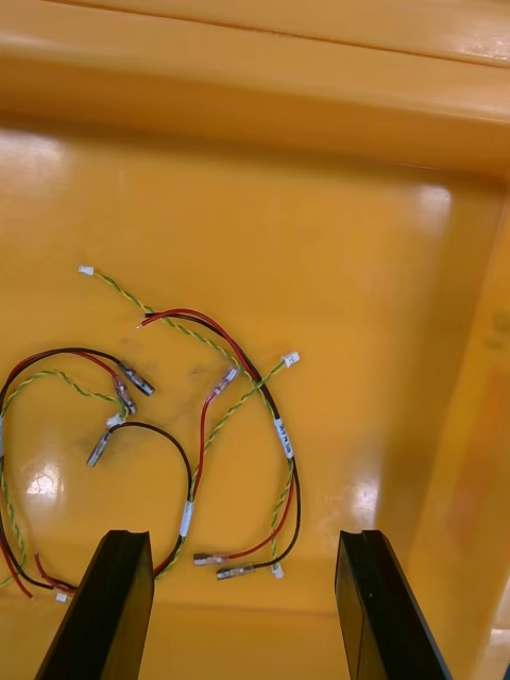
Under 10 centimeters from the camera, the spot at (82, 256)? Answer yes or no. no
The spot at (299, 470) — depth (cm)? 23.3 centimeters
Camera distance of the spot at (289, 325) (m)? 0.208 meters
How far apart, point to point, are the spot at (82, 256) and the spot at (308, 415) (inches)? 5.4 inches
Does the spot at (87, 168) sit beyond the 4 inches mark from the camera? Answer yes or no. yes
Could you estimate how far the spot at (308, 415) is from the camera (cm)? 22.3 centimeters
